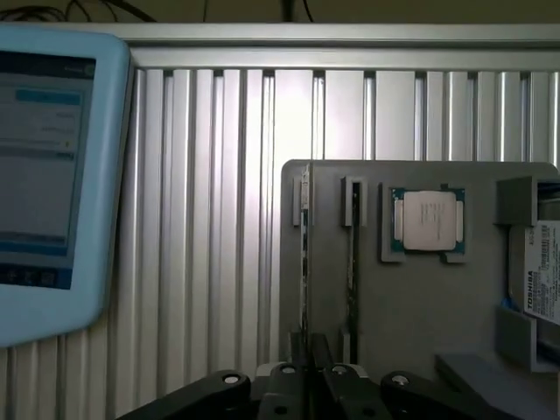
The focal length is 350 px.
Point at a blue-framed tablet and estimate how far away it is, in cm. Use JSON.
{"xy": [65, 79], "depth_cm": 24.3}
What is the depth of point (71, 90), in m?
0.243
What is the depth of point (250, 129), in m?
0.272
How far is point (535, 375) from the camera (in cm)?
25.4
